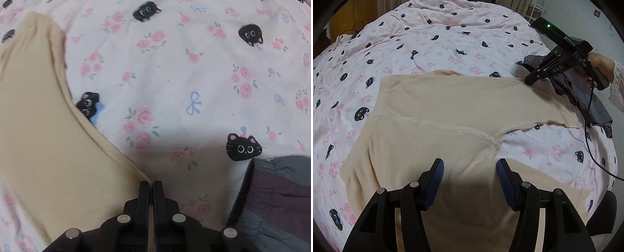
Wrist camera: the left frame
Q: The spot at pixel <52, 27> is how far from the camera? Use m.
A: 0.206 metres.
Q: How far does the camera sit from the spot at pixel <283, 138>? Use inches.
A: 5.6 inches.
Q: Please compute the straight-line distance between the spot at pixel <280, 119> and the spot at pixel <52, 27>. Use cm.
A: 35.8 centimetres.
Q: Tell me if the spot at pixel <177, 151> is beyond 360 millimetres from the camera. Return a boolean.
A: False
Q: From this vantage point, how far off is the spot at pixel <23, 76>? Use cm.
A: 18.8 centimetres.
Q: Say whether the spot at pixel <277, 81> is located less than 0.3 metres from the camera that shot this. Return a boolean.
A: True
